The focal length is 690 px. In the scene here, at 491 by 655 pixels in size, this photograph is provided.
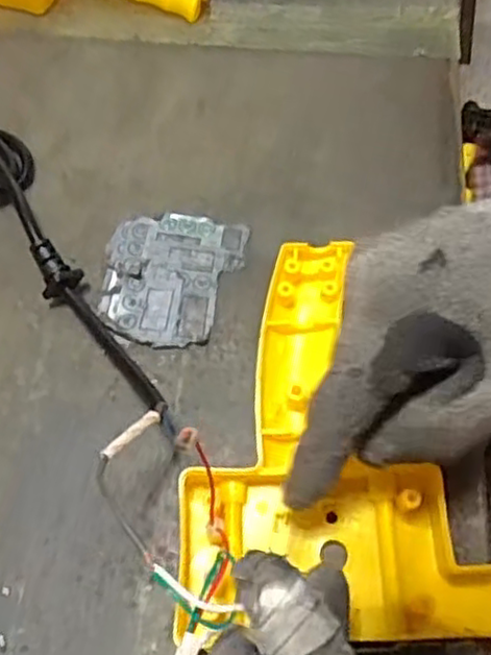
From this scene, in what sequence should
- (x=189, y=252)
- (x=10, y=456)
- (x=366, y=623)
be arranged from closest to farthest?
(x=366, y=623) → (x=10, y=456) → (x=189, y=252)

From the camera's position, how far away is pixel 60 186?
371mm

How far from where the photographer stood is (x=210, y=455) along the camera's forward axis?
0.304 m

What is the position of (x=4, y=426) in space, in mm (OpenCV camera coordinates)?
(-105, 42, 310)

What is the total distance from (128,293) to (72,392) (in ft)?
0.175

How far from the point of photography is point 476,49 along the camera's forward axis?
1.519m

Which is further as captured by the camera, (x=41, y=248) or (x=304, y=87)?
(x=304, y=87)

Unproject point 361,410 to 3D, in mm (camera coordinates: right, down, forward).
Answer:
(37, 26, 224)

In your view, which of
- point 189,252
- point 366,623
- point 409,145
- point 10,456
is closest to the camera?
point 366,623

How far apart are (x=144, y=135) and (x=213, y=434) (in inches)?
6.95

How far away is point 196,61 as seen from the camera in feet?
1.354

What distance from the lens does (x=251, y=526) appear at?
284mm

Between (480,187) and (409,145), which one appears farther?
(409,145)

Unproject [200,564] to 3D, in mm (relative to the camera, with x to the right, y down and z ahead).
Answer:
(-17, 89, 276)

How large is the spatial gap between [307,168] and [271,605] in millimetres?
251

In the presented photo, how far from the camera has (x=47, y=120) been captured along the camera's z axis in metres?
0.392

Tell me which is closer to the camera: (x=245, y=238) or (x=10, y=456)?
(x=10, y=456)

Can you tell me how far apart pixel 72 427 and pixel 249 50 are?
0.825 ft

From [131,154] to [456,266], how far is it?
216mm

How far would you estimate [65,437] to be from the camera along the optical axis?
30.7cm

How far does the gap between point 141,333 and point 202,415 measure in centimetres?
4.9

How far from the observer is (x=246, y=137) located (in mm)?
378

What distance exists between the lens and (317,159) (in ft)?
1.237
